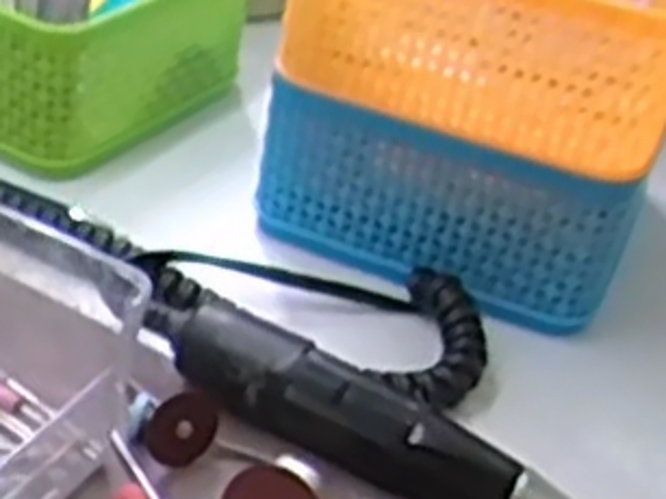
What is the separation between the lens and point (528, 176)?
44.0 cm

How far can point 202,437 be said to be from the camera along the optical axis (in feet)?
1.258

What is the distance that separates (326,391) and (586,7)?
0.441ft

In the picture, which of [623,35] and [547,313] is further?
[547,313]

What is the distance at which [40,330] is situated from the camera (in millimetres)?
406

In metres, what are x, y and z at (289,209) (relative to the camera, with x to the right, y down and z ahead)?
(-0.016, -0.014, 0.481)

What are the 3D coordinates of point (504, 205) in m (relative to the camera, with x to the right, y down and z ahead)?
(0.055, -0.014, 0.447)

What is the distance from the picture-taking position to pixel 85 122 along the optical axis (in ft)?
1.626

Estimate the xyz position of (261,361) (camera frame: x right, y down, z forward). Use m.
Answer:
(-0.021, 0.033, 0.392)

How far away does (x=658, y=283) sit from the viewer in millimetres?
556

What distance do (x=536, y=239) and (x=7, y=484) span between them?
19.4 cm

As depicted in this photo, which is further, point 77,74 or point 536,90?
point 77,74

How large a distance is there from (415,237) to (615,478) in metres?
0.245

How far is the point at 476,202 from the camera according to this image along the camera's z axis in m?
0.451

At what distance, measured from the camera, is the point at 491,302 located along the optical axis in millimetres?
471

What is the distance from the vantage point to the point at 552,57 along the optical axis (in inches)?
16.31

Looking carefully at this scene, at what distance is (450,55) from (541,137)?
39 millimetres

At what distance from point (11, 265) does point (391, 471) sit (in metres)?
0.141

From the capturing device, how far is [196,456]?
0.384 metres

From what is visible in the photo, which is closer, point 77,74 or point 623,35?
point 623,35
